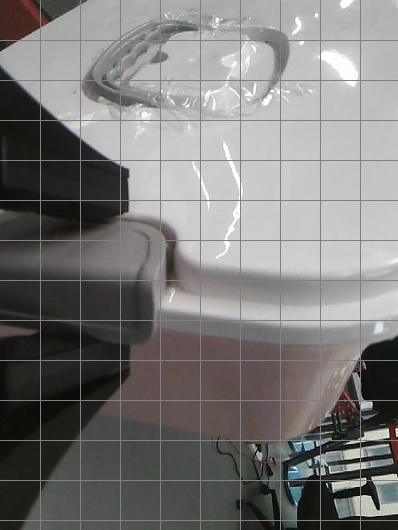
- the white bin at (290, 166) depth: 175 millimeters
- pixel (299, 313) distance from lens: 141 millimeters
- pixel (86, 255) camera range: 98 millimeters
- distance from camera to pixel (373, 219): 154 millimeters
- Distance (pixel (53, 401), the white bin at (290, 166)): 133 millimeters
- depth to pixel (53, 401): 84 millimeters
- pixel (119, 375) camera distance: 102 millimeters
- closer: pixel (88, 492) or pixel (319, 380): pixel (319, 380)
